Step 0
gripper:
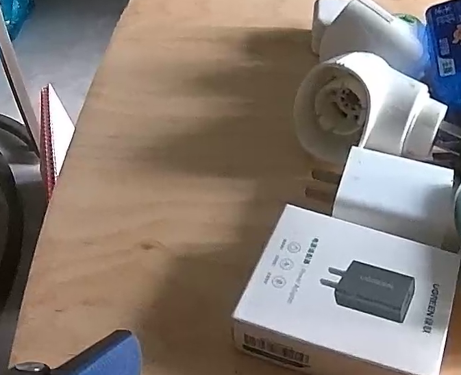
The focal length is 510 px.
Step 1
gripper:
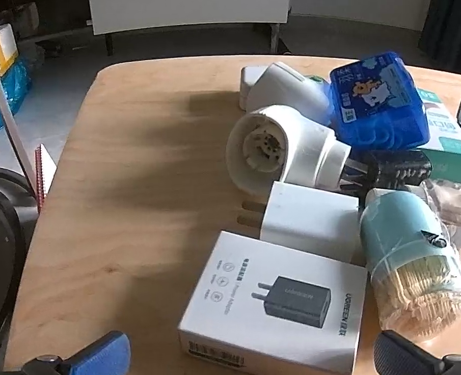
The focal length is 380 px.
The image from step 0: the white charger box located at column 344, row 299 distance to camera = 17.4 centimetres
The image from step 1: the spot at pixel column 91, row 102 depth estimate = 34.2 centimetres
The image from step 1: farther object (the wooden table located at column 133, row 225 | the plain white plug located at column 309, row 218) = The wooden table
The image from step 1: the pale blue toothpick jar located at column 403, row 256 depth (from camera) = 15.5 centimetres
